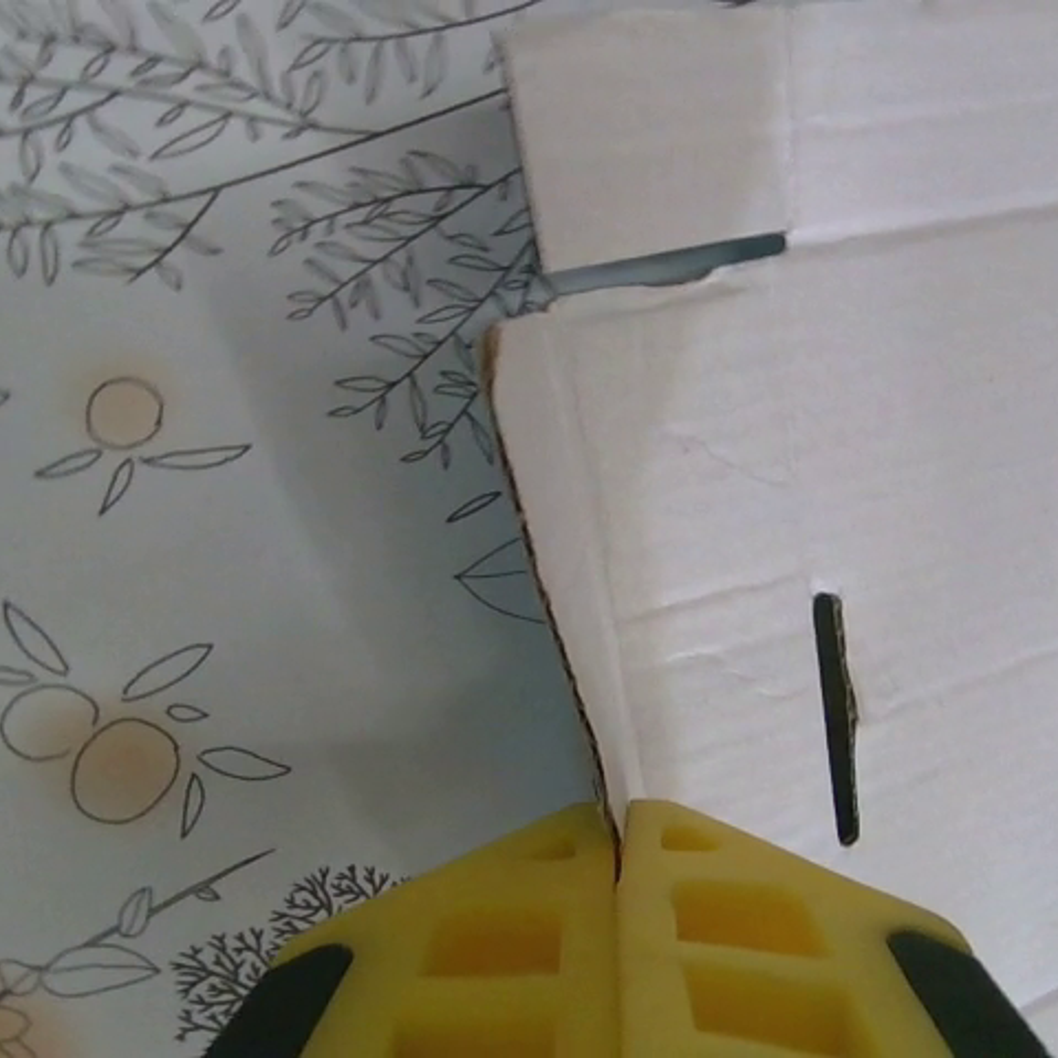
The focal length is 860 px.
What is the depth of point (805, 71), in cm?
11.5
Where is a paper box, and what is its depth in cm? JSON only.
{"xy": [995, 417], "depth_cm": 13.5}
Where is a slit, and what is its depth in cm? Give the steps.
Position in the image: (827, 618)
Opposite edges: (826, 593), (854, 842)
Apparent size = sqrt((854 - 826)^2 + (842 - 593)^2) = 251 px
True size: about 4.0 cm
Distance = focal length * true size / apparent size = 860 * 4.0 / 251 = 13.7 cm
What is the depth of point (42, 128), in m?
0.096
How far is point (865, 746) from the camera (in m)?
0.132
